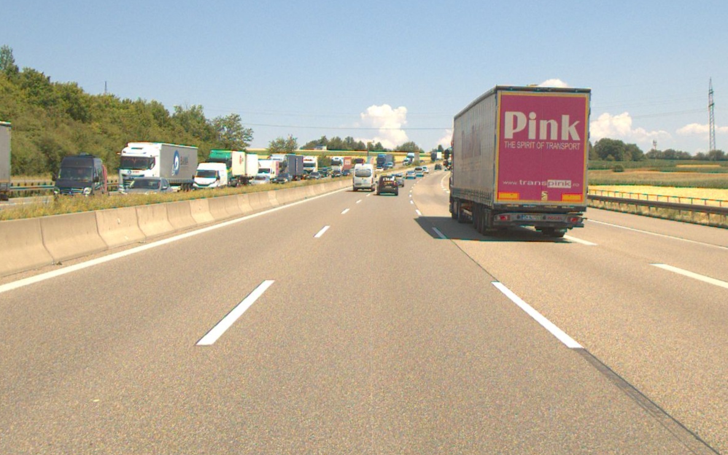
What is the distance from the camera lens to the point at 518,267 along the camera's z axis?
18.4 meters

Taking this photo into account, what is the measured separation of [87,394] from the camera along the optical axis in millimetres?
7232

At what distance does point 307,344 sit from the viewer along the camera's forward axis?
9593 mm

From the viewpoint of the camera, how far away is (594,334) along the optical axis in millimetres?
10280

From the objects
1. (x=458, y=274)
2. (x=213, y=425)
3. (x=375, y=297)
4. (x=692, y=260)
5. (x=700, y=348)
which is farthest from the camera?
(x=692, y=260)

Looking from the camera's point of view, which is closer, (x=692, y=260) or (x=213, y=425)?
(x=213, y=425)

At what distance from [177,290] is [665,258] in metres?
11.4

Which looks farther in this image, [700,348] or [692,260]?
[692,260]

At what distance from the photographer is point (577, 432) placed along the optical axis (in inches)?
248

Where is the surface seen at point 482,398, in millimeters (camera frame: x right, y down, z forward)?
(861, 1178, 7205)

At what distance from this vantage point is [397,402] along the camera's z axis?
278 inches

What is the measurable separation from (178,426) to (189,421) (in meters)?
0.10

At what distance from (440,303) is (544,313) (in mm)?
1512

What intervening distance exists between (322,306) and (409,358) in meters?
3.61

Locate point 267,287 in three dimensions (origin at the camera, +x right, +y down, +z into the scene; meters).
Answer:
(-1.41, 0.83, 14.68)

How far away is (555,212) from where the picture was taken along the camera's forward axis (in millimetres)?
27863

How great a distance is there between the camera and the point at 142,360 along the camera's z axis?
8.62 meters

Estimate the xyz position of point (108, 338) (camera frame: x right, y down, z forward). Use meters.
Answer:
(-2.47, 1.02, 9.75)

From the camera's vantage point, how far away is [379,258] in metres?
20.3

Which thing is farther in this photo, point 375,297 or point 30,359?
point 375,297

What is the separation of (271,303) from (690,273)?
8567mm

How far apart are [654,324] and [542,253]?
1119cm

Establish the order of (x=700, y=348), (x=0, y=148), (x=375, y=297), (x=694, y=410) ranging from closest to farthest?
(x=694, y=410) → (x=700, y=348) → (x=375, y=297) → (x=0, y=148)
